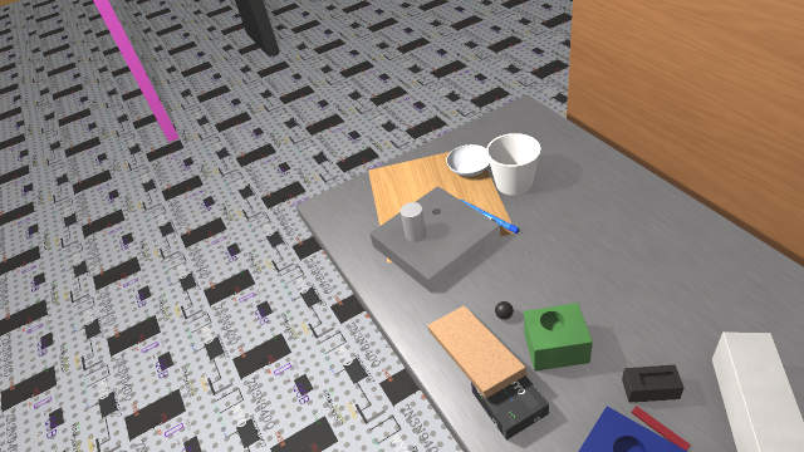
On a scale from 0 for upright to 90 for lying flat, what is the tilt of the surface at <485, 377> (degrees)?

77°

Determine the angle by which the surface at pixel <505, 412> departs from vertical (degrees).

90°

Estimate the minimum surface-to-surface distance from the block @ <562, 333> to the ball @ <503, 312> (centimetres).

2.5 cm

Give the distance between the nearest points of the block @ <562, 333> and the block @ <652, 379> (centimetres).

4.3 cm

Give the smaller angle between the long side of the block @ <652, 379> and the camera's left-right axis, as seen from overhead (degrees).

0°

